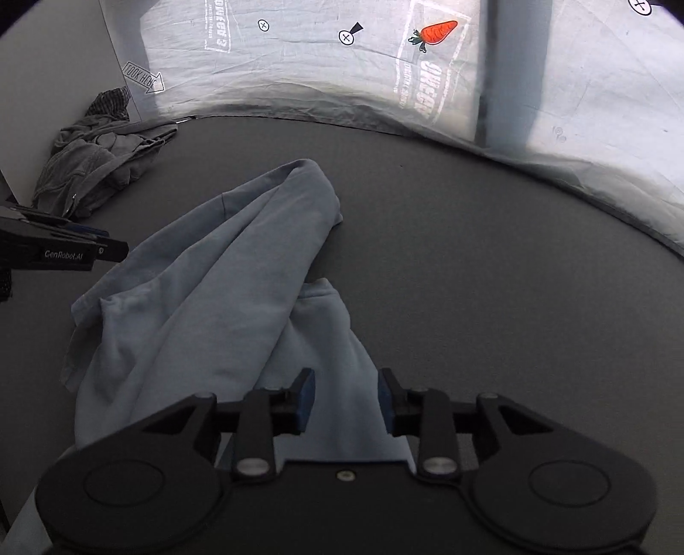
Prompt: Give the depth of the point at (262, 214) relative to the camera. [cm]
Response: 23.8 cm

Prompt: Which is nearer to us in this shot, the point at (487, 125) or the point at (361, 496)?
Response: the point at (361, 496)

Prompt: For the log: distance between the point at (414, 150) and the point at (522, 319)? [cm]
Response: 30.0 cm

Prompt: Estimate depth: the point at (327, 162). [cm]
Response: 41.6 cm

